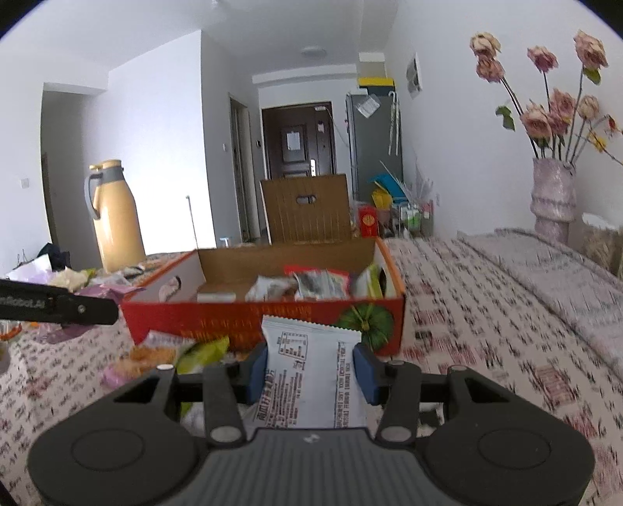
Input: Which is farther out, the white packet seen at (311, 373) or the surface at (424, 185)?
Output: surface at (424, 185)
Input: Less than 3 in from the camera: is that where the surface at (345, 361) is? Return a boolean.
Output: false
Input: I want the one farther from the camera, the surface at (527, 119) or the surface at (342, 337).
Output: surface at (527, 119)
